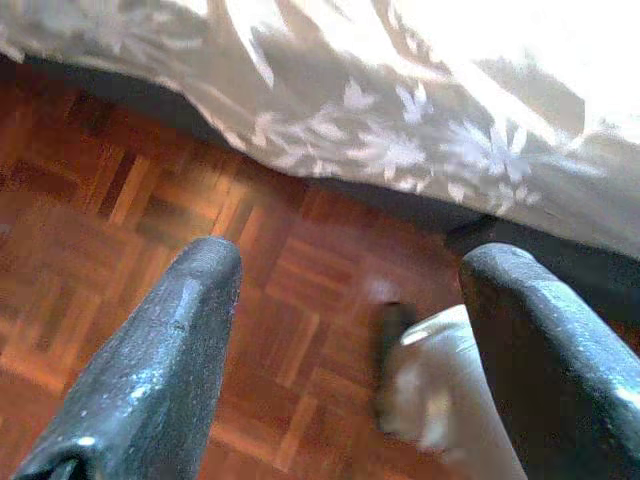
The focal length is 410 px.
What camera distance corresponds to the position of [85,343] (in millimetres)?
707

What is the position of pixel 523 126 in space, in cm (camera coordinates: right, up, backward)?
(14.0, 7.7, -27.6)

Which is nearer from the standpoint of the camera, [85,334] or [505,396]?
[505,396]

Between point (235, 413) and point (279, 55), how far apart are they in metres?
0.597

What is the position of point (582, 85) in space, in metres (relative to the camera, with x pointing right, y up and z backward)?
(0.166, 0.097, -0.253)

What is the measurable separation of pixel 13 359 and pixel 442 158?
806 millimetres

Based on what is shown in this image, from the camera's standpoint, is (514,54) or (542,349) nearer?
(542,349)

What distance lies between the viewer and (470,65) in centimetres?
26.6

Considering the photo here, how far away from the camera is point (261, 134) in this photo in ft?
1.286

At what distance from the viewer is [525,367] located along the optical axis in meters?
0.072

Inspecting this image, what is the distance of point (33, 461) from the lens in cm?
4.9

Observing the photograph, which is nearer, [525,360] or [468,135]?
[525,360]

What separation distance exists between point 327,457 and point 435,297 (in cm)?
32.8

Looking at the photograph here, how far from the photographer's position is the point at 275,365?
69.2cm

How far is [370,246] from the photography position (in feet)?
2.281

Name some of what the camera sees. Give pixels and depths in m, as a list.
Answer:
- parquet floor (119, 229): 0.720 m

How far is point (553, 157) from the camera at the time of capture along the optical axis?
0.929ft

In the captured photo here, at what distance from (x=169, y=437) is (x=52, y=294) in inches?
31.91
